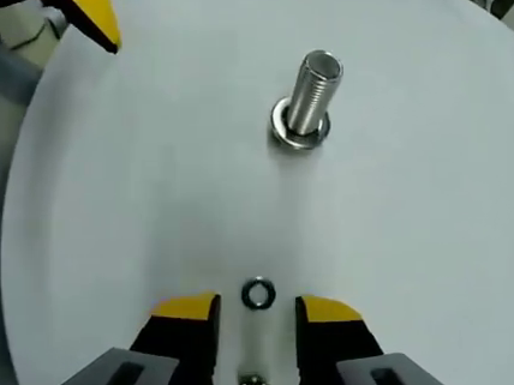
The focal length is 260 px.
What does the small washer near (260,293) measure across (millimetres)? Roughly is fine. 19
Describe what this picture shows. A metal bolt stands upright on a white surface, with a small dark ring lying between the black and yellow fingers of a gripper.
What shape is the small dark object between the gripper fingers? It is ring-shaped, with a hole in the middle.
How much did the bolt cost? Can't tell from the photo.
